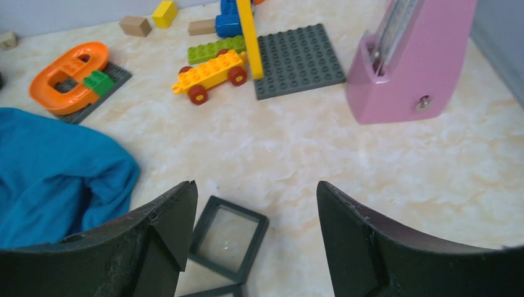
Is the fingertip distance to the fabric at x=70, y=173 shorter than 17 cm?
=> No.
